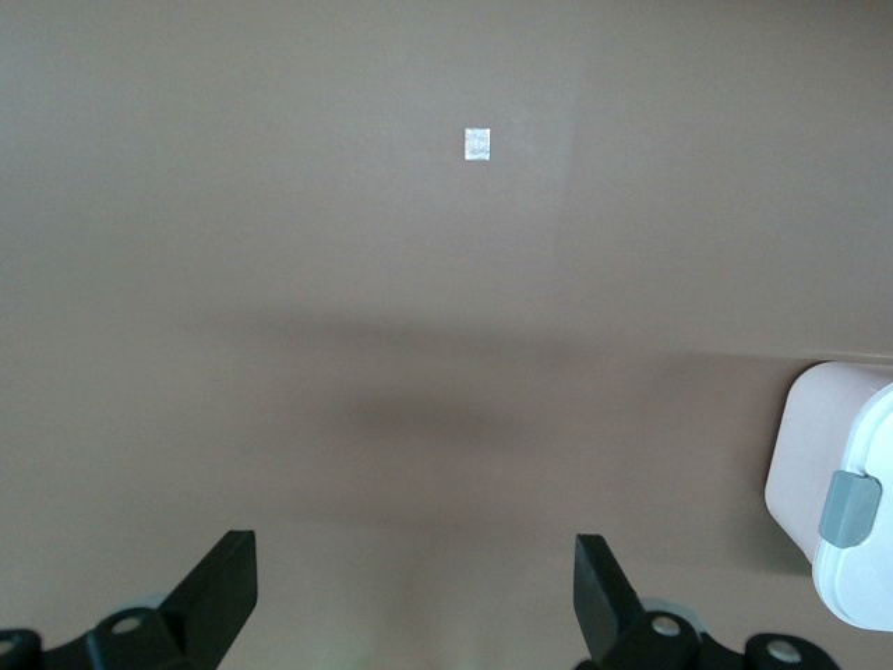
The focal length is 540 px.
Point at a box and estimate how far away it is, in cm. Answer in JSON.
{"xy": [829, 487], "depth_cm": 46.5}
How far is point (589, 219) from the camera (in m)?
0.541
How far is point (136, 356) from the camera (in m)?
0.576
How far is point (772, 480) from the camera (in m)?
0.588
